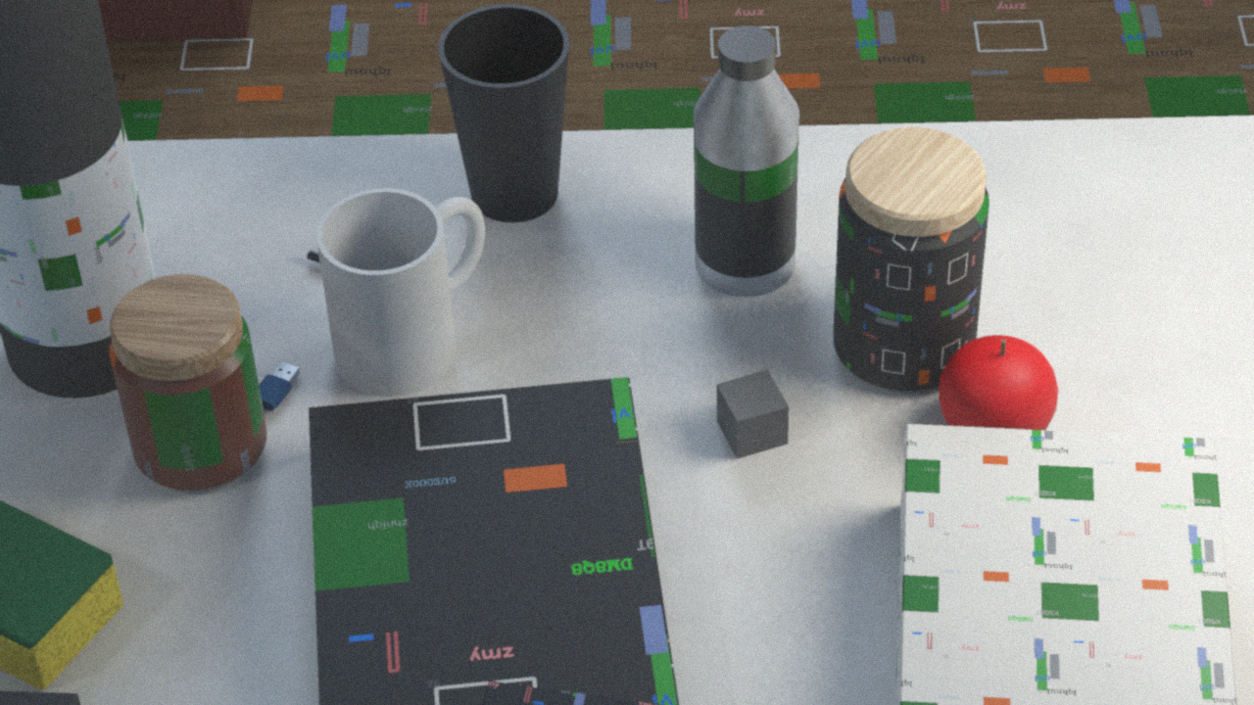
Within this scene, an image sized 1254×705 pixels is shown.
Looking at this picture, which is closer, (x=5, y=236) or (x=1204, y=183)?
(x=5, y=236)

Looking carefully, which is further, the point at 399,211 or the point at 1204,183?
the point at 1204,183

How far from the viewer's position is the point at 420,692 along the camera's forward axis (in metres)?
1.288

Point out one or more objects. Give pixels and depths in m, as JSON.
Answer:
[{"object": "mug", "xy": [399, 305], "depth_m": 1.422}, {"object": "cube", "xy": [752, 414], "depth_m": 1.414}]

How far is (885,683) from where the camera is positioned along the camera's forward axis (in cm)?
132.6

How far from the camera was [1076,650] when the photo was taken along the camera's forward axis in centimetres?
125.9

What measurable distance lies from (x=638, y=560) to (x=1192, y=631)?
0.270 metres

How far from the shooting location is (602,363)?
4.865ft

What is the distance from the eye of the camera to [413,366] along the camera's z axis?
1.457m

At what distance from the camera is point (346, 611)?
1.324 meters

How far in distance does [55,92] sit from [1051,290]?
55.5 centimetres

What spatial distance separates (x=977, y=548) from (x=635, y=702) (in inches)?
9.66

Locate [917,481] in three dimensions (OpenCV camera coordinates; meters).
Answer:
(0.142, 0.063, 1.334)

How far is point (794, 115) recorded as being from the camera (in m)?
1.449

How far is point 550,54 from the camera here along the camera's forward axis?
153.1 cm

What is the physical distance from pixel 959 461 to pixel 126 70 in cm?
153.9

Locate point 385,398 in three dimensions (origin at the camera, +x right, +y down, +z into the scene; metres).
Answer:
(-0.130, 0.025, 1.469)

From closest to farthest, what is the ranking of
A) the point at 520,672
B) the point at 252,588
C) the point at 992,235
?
the point at 520,672 < the point at 252,588 < the point at 992,235
